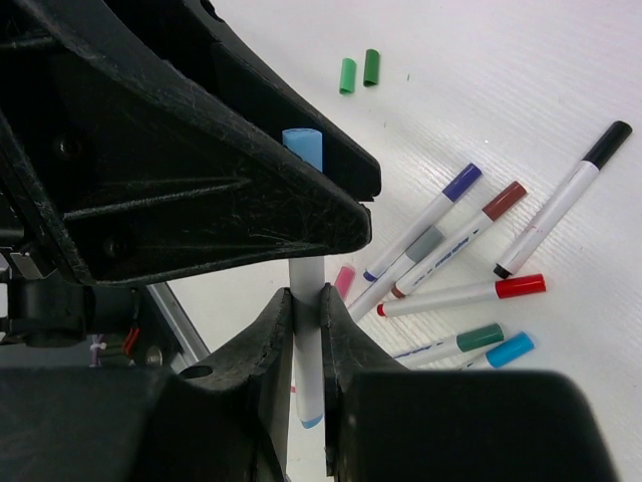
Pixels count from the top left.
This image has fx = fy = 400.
For this image, determine the depth of the white pen near (307, 273).
A: 0.591 m
B: 0.279 m
C: 0.132 m
C
Of the table near (502, 90) and the spot at pixel (235, 81), which sits deeper in the scene?
A: the spot at pixel (235, 81)
B: the table near (502, 90)
B
Let me know the depth of the spot at pixel (573, 226).
A: 0.466 m
B: 0.257 m
B
camera to the spot at pixel (215, 203) distance pls
A: 0.056 m
B: 0.108 m
B
What distance separates the table near (502, 90) from the spot at pixel (415, 126)?
A: 0.032 m
B: 0.068 m
B
